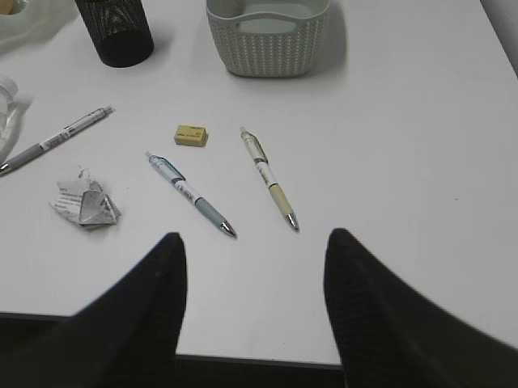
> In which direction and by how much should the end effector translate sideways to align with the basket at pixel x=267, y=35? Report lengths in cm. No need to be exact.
right by 2
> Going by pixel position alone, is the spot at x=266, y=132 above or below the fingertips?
above
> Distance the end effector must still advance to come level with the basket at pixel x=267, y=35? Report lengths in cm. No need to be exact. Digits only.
38
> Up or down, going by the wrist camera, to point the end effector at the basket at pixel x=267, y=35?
up
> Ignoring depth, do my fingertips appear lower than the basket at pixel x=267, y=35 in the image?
yes
